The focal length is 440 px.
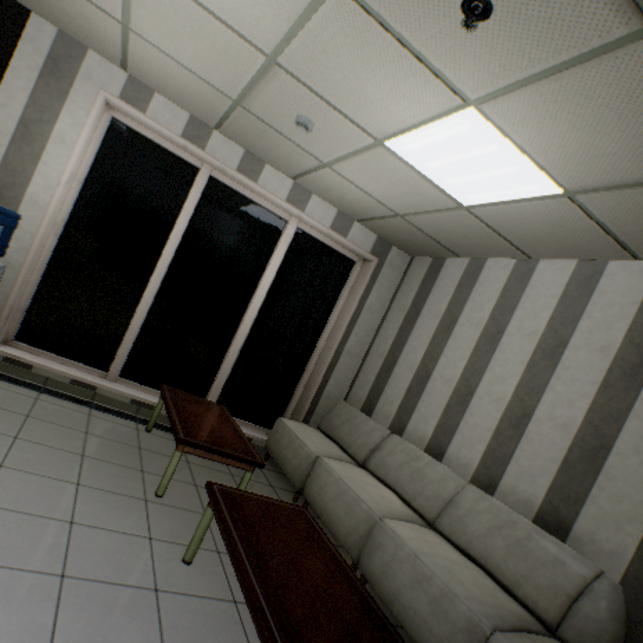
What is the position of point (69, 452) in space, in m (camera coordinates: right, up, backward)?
(-2.04, -1.07, -3.42)

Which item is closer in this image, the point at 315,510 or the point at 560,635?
the point at 560,635

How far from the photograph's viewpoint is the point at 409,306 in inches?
230

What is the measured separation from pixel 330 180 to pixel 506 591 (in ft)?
13.3

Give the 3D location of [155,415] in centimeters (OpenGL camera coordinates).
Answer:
(-181, -103, -467)

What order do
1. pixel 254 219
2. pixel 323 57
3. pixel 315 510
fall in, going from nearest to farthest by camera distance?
pixel 323 57 → pixel 315 510 → pixel 254 219

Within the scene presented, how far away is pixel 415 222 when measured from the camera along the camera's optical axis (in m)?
4.96

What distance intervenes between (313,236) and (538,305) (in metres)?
2.81

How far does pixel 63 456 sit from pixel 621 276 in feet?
15.3

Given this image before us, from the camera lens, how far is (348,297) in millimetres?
6109

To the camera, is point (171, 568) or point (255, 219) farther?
point (255, 219)

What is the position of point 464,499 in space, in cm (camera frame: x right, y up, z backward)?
(123, -154, -376)

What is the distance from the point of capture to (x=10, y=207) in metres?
4.30

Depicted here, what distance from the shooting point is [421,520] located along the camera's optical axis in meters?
3.89

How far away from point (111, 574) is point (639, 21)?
352 cm

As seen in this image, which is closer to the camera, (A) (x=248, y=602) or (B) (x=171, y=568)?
(A) (x=248, y=602)

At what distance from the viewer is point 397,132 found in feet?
11.1

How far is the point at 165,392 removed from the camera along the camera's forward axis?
4.45 metres

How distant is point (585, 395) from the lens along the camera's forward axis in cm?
349

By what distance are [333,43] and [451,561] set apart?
11.4 ft

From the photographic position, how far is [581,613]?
2.69m

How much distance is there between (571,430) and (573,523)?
685 millimetres

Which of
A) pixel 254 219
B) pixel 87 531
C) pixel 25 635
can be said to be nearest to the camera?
pixel 25 635
